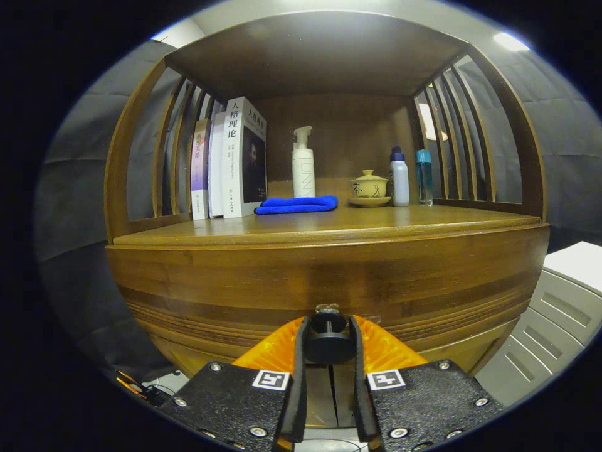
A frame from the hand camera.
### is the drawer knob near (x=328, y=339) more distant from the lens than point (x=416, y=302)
No

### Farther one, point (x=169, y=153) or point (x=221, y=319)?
Point (x=169, y=153)

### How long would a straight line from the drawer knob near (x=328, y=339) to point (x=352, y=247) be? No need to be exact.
73 mm

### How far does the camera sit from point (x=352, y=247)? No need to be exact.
138 mm

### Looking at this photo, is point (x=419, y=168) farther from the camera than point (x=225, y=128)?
Yes

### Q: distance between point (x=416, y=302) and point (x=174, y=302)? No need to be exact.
219 mm

